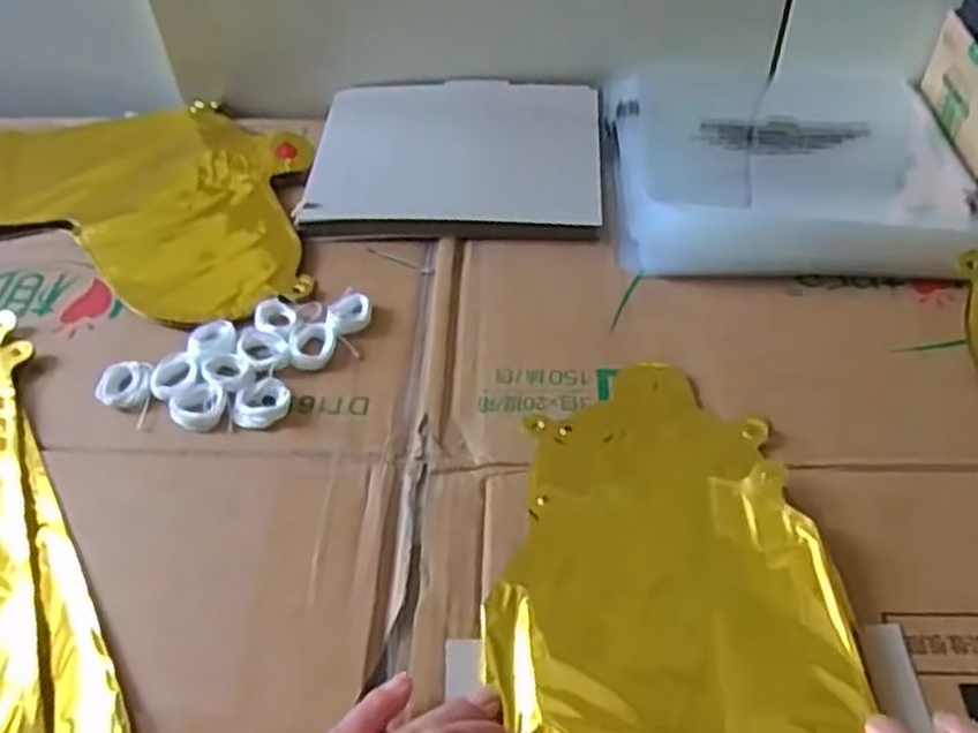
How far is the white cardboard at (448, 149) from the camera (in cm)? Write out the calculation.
Opposite edges: (312, 161), (601, 163)
Real size: about 20.2 cm
Apparent size = sqrt((601 - 312)^2 + (163 - 161)^2) = 289 px
Focal length: about 840 px
Distance from the camera = focal length * real size / apparent size = 840 * 20.2 / 289 = 58.7 cm
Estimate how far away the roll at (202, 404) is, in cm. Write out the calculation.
Opposite edges: (168, 403), (227, 403)
Real size: about 3.1 cm
Apparent size = 227 - 168 = 59 px
Distance from the camera = focal length * real size / apparent size = 840 * 3.1 / 59 = 44.1 cm
